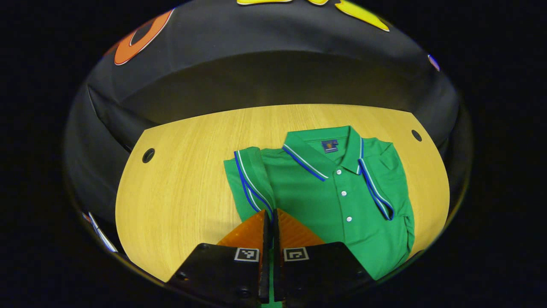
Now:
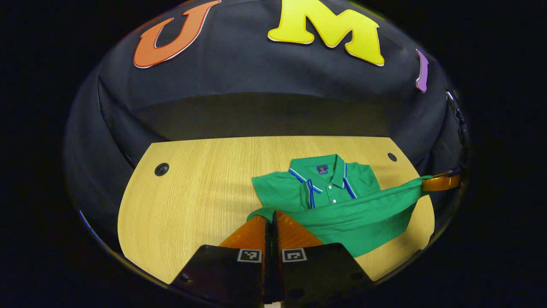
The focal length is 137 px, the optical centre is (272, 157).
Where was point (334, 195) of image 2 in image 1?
[345, 184]
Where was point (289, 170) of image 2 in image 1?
[284, 147]
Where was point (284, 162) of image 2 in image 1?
[278, 136]
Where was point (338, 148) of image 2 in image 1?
[352, 119]
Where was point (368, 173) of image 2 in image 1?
[391, 153]
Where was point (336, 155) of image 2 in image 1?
[349, 127]
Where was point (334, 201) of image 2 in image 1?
[343, 193]
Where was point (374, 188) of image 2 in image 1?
[398, 175]
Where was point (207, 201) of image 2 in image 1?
[183, 189]
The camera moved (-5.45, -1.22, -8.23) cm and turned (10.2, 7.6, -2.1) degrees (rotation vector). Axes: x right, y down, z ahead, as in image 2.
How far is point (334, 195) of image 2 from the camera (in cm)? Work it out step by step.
Match in image 1: (345, 184)
Lens distortion: too large to triangulate
Depth ~ 27.3 cm
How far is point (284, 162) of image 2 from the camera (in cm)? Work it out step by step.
Match in image 1: (278, 136)
Lens distortion: small
Without the rotation = (278, 136) rotated by (-10.2, -7.6, 2.1) degrees = (260, 160)
Shift in x = 260 - 284 = -24 px
Pixels from centre = 260 - 272 = -12 px
Depth = (focal length * move right - pixels from centre * move ahead) / shift = (137 * (-5.45) - (-12) * (-8.23)) / (-24) = (-746.65 - 98.76) / (-24) = -845.41 / (-24) = 35.2 cm
